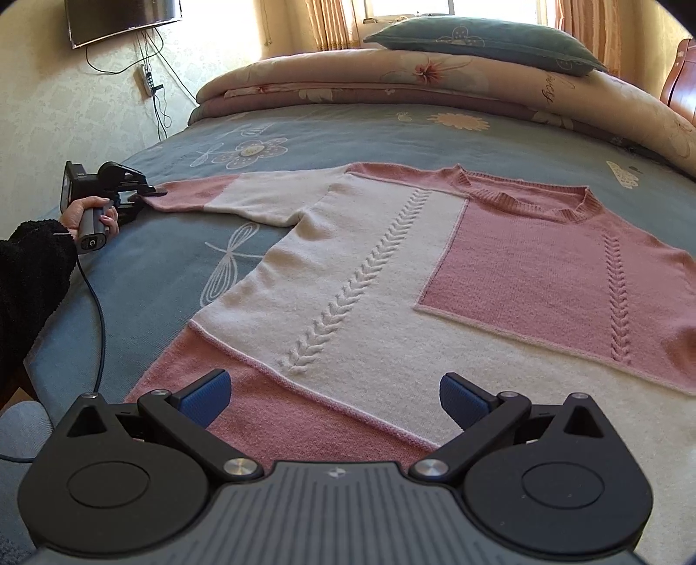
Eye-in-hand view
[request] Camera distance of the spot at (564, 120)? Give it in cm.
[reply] around 61 centimeters
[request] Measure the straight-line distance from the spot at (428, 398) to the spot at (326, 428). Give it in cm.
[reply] around 6 centimeters
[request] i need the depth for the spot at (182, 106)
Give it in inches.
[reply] around 62 inches
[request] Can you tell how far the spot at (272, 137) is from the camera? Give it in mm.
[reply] around 670 millimeters
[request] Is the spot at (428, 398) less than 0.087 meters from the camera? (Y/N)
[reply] N
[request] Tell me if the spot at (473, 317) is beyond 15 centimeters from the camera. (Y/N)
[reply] Y
